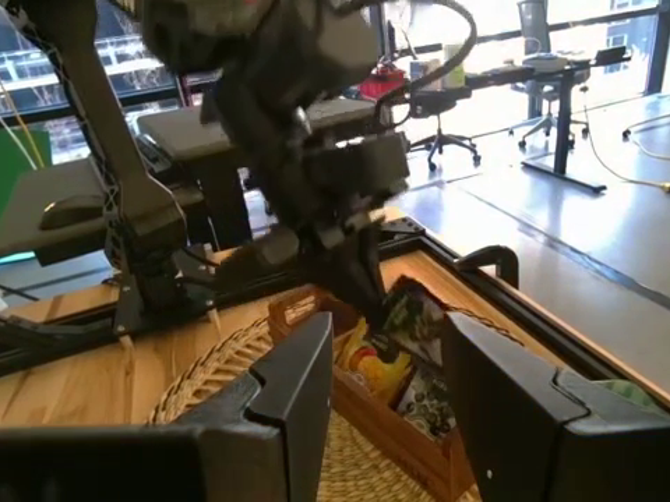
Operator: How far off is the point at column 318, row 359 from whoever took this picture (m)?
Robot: Depth: 0.081 meters.
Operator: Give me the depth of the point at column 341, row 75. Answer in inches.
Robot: 10.6 inches, roughly.
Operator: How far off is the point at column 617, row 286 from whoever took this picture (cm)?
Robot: The camera is 189.7 centimeters from the point at column 617, row 286.
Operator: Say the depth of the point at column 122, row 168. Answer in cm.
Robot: I'd say 49.9 centimeters.
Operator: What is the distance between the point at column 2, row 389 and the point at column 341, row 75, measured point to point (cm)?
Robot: 52.0 centimeters
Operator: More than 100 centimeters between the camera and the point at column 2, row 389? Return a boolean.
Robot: false
